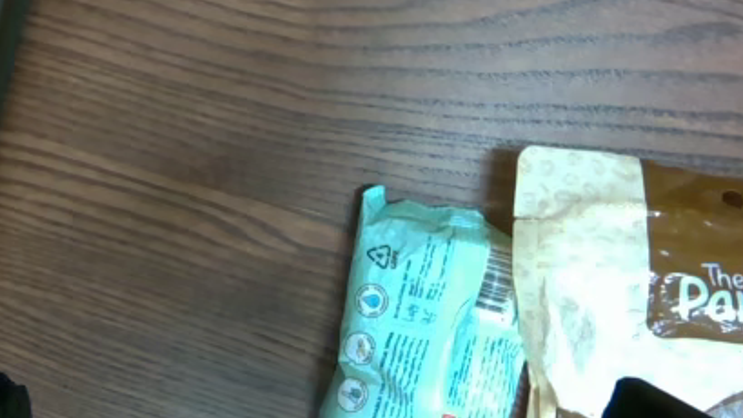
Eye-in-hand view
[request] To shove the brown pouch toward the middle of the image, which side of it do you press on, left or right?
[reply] right
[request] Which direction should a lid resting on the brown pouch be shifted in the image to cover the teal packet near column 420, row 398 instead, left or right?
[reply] left
